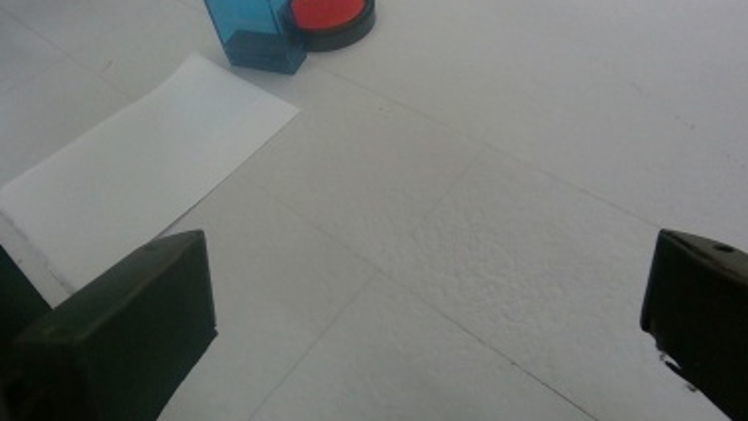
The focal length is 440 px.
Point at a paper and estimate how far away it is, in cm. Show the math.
Pixel: (143, 167)
Edge pixels: (7, 252), (256, 86)
Apparent size = sqrt((256 - 7)**2 + (252 - 86)**2) = 299 px
Real size ~ 16.2 cm
Depth = focal length * real size / apparent size = 440 * 16.2 / 299 = 23.8 cm
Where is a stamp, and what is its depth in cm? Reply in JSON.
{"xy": [251, 25], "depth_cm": 26.2}
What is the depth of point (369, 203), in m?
0.220
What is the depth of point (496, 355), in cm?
17.3
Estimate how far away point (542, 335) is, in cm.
17.6
